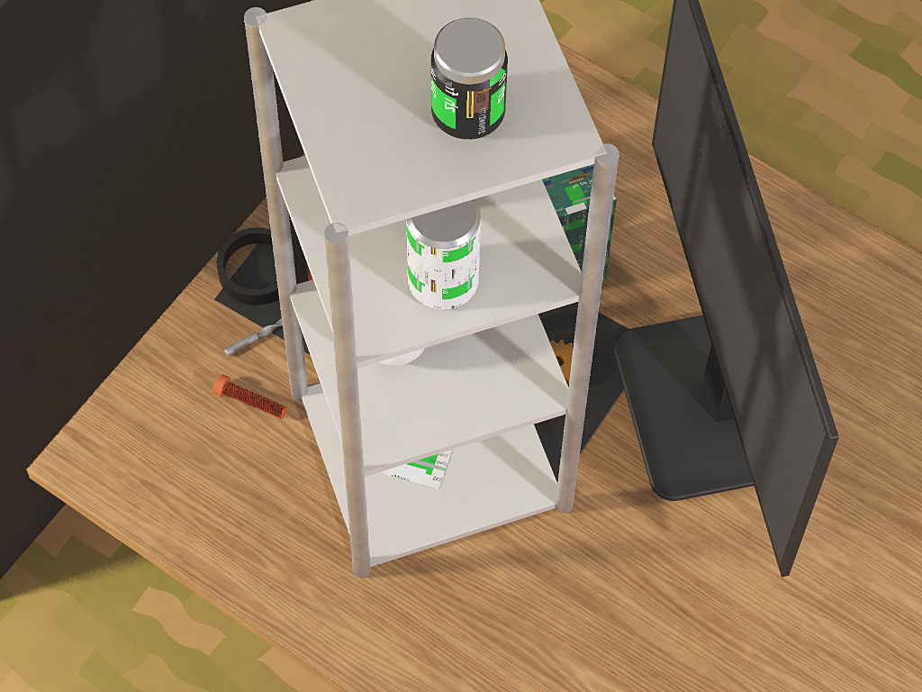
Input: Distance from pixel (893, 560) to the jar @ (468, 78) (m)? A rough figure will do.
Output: 1.0 m
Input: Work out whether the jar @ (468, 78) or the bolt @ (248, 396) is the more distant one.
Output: The bolt
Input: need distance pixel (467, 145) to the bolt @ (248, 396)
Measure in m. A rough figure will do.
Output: 0.8 m
